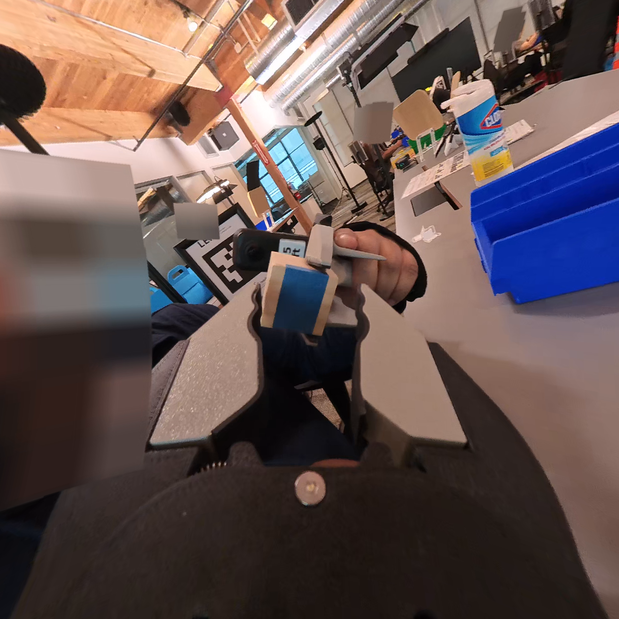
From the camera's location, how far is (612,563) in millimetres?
150

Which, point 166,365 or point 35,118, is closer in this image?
point 166,365

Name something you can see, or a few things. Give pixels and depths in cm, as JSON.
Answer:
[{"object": "blue bin", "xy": [542, 234], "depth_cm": 26.5}, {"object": "wipes canister", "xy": [482, 134], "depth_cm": 62.7}]

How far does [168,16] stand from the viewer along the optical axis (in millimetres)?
3064

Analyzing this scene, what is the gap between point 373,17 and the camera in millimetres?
4518

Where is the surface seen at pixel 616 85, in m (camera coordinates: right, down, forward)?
(0.870, -0.634, 0.735)

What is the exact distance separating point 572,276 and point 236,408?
1.262ft

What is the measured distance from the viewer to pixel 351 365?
1.617 ft

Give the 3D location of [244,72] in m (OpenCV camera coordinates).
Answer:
(-1.018, -3.717, 4.071)

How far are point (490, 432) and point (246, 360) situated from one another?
6.9 cm

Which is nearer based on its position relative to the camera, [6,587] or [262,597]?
[262,597]

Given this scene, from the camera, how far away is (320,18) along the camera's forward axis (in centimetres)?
340.7

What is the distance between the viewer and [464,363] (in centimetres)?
30.8

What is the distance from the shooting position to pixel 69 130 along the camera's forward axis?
3255 mm

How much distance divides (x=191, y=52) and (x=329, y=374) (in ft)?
17.31

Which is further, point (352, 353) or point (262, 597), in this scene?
point (352, 353)

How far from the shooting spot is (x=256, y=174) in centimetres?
230.2

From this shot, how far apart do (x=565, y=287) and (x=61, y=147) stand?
490.1 cm
